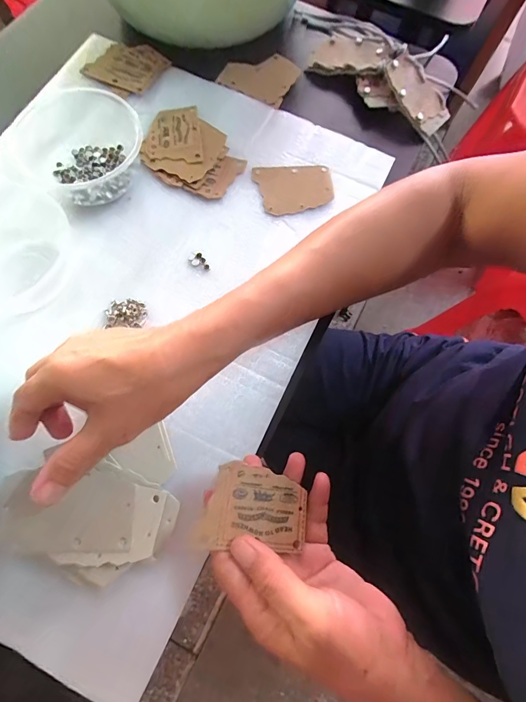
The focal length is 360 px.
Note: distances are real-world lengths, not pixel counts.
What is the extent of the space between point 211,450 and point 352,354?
262 mm

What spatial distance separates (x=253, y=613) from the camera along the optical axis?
8.45 inches

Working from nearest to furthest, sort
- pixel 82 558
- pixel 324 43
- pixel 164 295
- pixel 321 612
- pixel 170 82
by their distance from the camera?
1. pixel 321 612
2. pixel 82 558
3. pixel 164 295
4. pixel 170 82
5. pixel 324 43

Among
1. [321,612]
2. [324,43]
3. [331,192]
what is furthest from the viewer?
[324,43]

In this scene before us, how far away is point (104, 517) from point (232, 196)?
29.8cm

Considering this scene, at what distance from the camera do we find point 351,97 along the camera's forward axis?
0.41 m

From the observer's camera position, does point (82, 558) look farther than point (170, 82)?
No

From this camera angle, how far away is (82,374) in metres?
0.21

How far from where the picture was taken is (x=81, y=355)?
0.704 ft

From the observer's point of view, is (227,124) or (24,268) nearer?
(24,268)

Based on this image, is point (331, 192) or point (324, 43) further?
point (324, 43)

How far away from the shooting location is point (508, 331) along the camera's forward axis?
3.756 feet

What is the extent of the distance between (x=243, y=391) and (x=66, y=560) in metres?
0.17

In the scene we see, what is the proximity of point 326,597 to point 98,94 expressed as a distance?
0.46 metres

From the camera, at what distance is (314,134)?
0.38 meters

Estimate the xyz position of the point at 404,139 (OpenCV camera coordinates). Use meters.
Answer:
(0.156, -0.233, 0.397)

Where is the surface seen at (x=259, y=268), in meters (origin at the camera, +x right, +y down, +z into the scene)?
(-0.003, -0.077, 0.334)

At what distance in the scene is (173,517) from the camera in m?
0.26

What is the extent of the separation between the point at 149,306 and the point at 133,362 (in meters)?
0.12

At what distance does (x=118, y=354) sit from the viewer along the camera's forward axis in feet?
0.70

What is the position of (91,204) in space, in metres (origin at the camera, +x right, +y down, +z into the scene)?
(-0.161, -0.138, 0.338)

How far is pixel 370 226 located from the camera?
0.25 meters

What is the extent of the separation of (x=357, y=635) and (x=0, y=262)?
393mm
